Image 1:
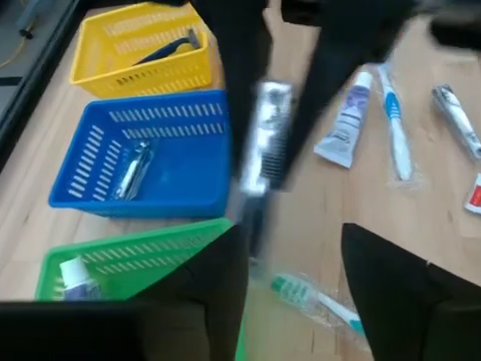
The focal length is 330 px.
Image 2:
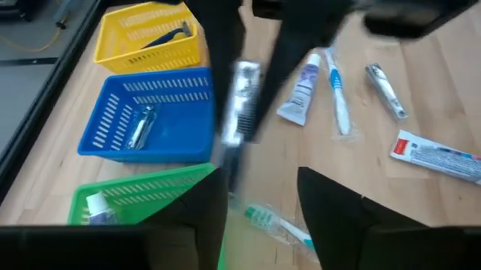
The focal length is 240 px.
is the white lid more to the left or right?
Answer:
left
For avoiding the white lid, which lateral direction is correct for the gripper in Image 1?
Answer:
right
